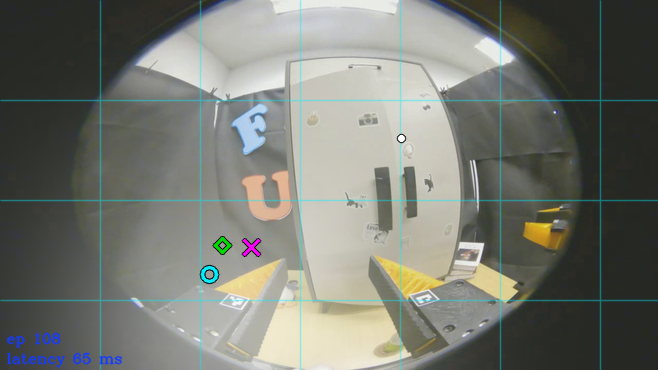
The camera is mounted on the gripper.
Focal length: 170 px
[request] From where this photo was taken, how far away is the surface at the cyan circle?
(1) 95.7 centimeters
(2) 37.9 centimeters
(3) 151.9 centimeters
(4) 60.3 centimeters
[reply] (4) 60.3 centimeters
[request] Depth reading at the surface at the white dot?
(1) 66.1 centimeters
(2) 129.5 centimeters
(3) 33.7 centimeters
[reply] (3) 33.7 centimeters
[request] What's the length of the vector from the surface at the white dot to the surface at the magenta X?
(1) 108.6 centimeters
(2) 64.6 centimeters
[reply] (1) 108.6 centimeters
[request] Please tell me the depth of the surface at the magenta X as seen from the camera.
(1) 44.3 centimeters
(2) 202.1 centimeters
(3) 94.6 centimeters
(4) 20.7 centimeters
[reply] (3) 94.6 centimeters
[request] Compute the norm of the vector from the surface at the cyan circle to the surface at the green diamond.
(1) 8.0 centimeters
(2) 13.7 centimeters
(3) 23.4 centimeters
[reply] (3) 23.4 centimeters
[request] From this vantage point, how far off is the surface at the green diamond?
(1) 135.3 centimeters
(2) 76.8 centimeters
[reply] (2) 76.8 centimeters
